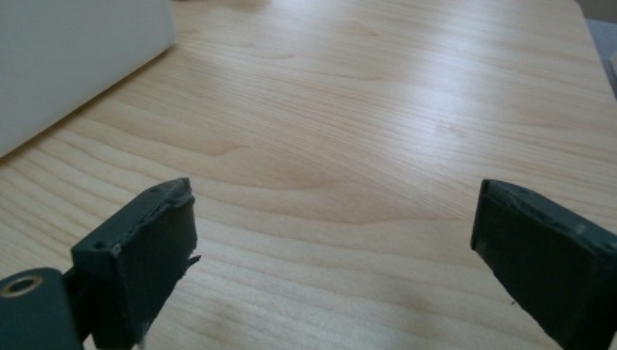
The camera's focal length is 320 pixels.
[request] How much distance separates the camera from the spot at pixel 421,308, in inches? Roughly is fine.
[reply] 4
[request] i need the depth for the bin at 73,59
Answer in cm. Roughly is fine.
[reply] 16
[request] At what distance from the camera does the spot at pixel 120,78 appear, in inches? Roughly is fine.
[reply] 7
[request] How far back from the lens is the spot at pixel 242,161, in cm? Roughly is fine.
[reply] 16
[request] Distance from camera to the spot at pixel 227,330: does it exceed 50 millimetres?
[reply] yes
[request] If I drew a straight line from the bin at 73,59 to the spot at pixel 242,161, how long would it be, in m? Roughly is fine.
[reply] 0.10
